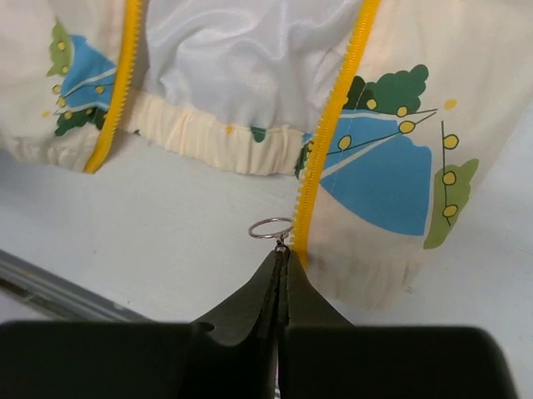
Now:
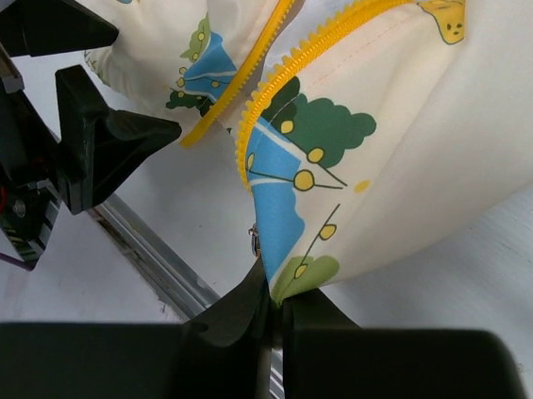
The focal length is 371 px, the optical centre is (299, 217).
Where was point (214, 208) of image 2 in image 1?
[105, 231]
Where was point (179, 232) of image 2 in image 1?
[78, 264]
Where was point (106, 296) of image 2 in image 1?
hidden
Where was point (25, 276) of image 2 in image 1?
out of view
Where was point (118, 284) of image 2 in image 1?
hidden
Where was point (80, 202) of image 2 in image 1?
out of view
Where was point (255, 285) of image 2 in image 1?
on the gripper
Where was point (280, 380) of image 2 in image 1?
on the gripper
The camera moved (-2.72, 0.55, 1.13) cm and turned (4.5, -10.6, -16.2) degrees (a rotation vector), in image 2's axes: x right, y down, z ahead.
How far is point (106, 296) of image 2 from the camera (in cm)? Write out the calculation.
In image 1: hidden, so can't triangulate
Depth ≈ 35.1 cm
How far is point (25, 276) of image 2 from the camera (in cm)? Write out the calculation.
In image 1: out of view, so can't triangulate
Depth ≈ 42.1 cm
